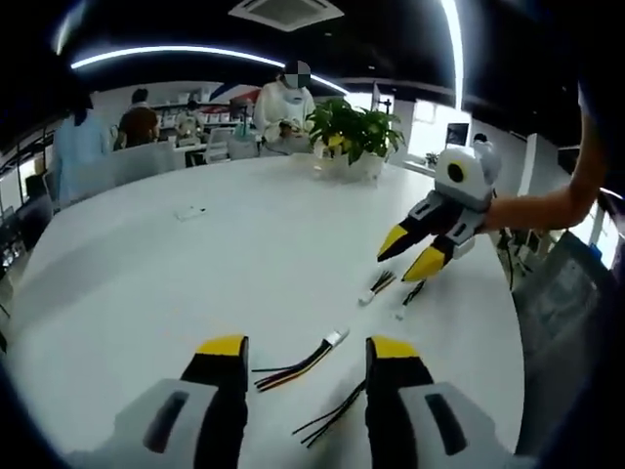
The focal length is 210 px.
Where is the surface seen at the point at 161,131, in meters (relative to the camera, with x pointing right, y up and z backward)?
(-3.776, 2.818, -3.594)

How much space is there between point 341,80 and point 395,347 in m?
6.579

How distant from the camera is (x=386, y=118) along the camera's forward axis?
1.935ft

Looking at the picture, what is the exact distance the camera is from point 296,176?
2.338 feet

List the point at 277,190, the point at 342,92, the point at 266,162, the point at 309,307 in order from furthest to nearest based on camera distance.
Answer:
the point at 342,92 → the point at 266,162 → the point at 277,190 → the point at 309,307

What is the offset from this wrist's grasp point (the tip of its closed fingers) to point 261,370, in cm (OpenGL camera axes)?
(-3.5, -4.6, -0.6)

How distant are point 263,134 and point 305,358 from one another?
156.9 cm

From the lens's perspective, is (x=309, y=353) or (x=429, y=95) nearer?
(x=309, y=353)

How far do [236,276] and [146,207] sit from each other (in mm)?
366

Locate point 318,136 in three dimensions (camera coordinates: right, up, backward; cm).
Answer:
(3.1, 42.6, -74.6)

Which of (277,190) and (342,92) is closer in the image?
(277,190)

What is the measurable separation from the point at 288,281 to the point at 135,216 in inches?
15.52

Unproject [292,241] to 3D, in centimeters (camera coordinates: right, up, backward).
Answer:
(-2.8, 0.2, -30.4)

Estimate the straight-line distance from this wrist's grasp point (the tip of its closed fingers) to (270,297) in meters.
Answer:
0.086

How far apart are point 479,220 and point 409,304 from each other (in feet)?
0.434

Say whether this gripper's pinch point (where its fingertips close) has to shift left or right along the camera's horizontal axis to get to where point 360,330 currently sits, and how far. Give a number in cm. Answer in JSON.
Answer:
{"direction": "right", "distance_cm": 4.8}

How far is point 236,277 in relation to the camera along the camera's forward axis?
0.724ft

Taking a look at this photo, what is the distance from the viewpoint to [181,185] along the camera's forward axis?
21.40 inches

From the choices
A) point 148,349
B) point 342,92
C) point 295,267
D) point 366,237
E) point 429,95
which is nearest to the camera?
point 148,349

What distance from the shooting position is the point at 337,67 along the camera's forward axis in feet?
12.421

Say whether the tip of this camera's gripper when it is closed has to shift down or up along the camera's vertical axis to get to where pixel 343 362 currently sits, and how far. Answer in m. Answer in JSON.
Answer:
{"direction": "down", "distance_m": 0.046}

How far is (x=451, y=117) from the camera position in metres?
3.534

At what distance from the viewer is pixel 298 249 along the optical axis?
287 millimetres

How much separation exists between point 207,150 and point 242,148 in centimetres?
49.9

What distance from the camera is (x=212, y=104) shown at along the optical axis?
421.0cm

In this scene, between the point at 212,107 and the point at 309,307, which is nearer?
the point at 309,307

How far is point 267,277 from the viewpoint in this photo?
0.229 metres
